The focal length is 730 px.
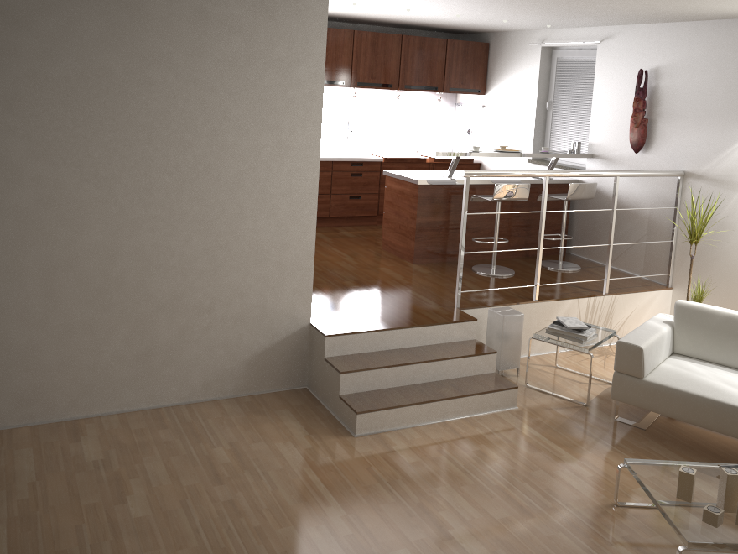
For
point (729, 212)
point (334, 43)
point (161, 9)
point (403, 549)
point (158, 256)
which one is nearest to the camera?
point (403, 549)

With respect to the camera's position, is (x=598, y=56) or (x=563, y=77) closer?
(x=598, y=56)

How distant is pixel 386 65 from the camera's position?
319 inches

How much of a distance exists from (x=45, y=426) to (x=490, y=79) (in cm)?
636

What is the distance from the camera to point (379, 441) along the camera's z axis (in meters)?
4.55

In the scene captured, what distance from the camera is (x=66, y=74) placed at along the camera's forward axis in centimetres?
397

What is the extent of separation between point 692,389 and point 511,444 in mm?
1142

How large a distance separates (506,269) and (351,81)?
278 centimetres

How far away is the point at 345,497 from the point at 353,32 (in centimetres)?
541

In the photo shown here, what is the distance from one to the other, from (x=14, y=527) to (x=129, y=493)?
1.74 ft

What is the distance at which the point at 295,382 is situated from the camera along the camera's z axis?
517 centimetres

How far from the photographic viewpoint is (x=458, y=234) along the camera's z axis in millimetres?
7074

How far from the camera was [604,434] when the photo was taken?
4864 mm

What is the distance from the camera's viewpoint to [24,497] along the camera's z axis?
3.74m

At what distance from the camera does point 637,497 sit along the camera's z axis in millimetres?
4177

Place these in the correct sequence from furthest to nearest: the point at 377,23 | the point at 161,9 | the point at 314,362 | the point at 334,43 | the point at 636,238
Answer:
1. the point at 377,23
2. the point at 334,43
3. the point at 636,238
4. the point at 314,362
5. the point at 161,9

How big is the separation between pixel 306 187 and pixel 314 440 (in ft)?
5.13

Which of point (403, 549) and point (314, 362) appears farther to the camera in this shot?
point (314, 362)

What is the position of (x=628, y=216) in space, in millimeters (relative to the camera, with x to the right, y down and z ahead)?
(2473, -577, 7070)

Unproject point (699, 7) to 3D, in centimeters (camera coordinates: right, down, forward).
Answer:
(247, -199, 529)

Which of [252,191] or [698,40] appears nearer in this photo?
[252,191]

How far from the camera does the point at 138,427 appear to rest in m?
4.49

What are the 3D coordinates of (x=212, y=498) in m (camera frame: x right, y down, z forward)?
(-0.78, 1.08, 3.86)
